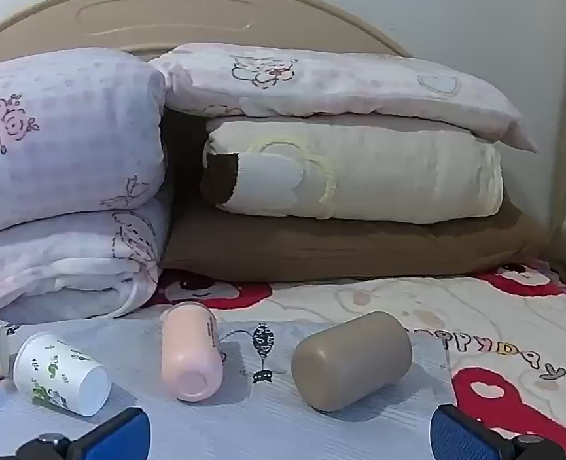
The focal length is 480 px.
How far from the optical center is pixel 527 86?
1227 millimetres

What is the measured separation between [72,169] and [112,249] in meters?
0.11

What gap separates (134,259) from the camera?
24.08 inches

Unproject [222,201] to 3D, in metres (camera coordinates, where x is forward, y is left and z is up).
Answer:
(0.712, 0.088, 0.042)

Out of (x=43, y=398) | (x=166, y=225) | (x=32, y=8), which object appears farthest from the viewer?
(x=32, y=8)

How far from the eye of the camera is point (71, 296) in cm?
59.7

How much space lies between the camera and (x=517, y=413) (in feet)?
1.55

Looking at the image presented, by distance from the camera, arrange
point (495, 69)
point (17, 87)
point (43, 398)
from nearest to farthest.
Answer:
point (43, 398), point (17, 87), point (495, 69)

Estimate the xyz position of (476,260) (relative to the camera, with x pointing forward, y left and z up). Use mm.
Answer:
(785, -328, -45)

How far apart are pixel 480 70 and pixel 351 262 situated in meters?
0.79

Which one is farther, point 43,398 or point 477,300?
point 477,300

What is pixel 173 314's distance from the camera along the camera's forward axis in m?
0.51

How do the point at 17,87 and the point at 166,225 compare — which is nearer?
the point at 17,87

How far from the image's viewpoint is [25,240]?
1.897 feet

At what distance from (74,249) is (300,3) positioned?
2.544ft

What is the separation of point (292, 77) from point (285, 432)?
0.51m

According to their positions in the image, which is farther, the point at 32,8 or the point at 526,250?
the point at 32,8

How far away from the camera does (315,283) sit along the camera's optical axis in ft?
2.52

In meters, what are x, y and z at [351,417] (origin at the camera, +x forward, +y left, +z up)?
(0.433, -0.065, -0.175)

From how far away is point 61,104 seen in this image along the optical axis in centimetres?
54.0

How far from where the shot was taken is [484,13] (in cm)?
115.7

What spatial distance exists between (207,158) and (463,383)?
461 millimetres

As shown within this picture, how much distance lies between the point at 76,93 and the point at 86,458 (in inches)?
21.82
